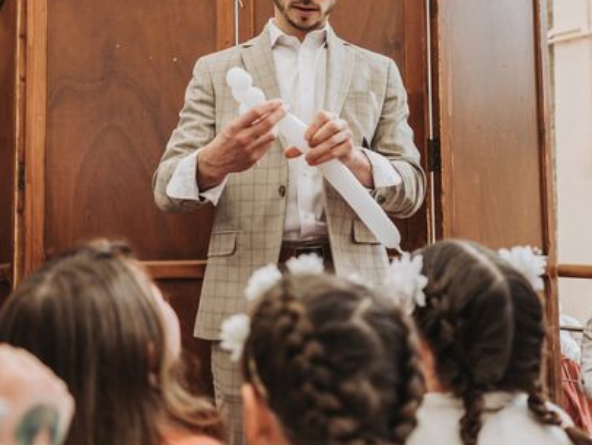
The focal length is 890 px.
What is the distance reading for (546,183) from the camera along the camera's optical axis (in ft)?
8.75

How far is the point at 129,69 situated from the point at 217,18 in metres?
0.30

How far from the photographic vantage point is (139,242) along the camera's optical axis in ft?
8.38

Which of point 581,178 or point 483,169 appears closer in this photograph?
point 483,169

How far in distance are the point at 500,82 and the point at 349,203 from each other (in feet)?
3.01

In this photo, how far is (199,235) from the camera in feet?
8.44

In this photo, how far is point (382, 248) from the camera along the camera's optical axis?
198 cm

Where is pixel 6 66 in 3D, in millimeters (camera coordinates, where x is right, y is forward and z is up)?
(-901, 2778, 486)

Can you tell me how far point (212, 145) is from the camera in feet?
5.85

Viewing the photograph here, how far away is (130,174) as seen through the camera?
2.56 m

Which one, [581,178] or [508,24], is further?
[581,178]

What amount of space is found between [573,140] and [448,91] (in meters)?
1.82

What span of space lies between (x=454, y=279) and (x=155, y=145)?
1.51m

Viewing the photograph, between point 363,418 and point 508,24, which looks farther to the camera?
point 508,24

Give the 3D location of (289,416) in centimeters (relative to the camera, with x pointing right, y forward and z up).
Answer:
(-1, 92, -20)

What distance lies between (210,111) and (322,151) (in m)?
0.45

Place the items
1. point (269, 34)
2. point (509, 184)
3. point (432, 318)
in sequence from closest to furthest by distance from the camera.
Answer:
point (432, 318) < point (269, 34) < point (509, 184)

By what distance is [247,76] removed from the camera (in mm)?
1656

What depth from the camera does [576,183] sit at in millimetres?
3941

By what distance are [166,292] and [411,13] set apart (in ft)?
3.32

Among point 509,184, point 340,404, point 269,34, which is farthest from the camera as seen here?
point 509,184

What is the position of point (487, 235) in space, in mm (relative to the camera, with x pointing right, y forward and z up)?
(526, 2440, -36)

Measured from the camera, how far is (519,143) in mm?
2598
